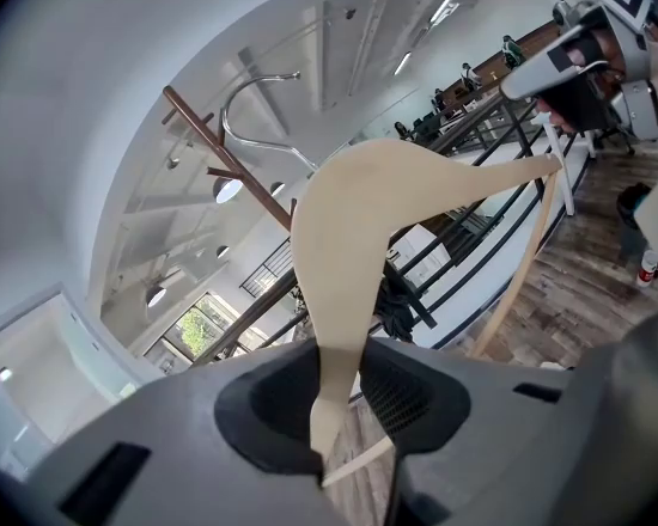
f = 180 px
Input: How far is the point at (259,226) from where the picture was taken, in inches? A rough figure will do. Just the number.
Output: 246
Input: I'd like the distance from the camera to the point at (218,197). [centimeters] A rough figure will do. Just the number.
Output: 218
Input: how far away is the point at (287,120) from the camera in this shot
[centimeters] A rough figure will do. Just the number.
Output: 442
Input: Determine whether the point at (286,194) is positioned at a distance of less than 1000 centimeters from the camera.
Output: Yes
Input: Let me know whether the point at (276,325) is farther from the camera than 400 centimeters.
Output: Yes
